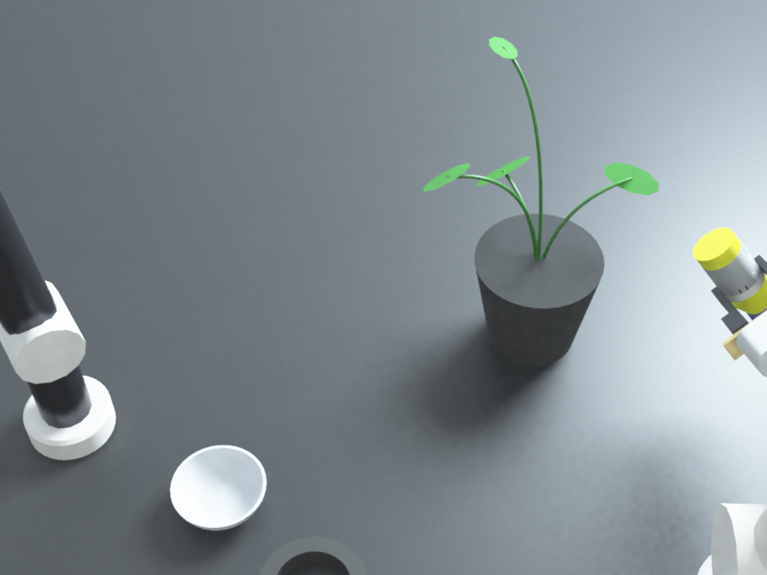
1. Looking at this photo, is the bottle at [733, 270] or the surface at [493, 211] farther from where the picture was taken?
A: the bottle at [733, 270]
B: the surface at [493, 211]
B
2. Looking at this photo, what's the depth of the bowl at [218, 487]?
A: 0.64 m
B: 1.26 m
B
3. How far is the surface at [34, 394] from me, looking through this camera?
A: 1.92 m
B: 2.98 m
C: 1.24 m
C
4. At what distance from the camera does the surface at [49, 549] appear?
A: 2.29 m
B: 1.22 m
B
